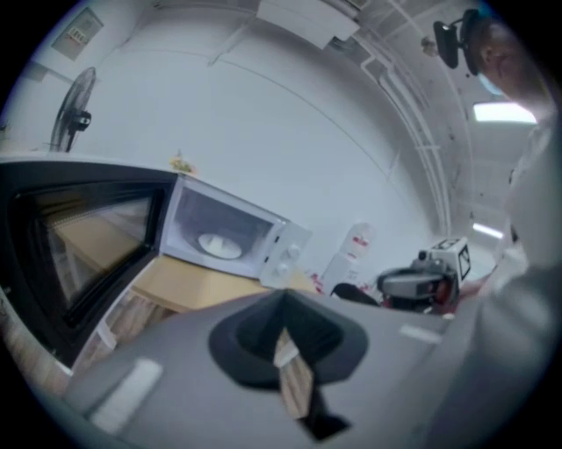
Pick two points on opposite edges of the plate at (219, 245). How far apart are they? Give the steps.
Physical size ≈ 14.9 cm
Edges: (197, 239), (241, 254)
Size in pixels = sqrt((241 - 197)^2 + (254 - 239)^2) = 46 px
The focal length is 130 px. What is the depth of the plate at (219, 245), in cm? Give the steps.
Depth = focal length * physical size / size in pixels = 130 * 14.9 / 46 = 42.1 cm
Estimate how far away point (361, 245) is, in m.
1.394
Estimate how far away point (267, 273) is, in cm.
41.1
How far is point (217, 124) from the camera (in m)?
0.926
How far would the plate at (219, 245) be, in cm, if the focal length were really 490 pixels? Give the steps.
Depth = focal length * physical size / size in pixels = 490 * 14.9 / 46 = 158.7 cm
